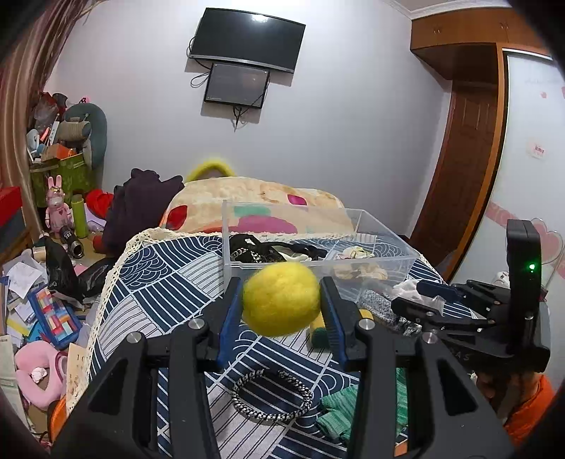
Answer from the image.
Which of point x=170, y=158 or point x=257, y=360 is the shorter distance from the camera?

Point x=257, y=360.

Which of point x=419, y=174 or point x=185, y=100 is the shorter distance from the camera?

Point x=185, y=100.

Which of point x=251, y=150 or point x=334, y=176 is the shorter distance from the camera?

Point x=251, y=150.

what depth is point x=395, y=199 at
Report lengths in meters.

2.04 meters.

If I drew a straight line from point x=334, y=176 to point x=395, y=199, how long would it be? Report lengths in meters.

0.81 meters.

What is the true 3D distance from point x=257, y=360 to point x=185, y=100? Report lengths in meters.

1.56 meters.

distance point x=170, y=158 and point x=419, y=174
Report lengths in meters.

2.37 meters.

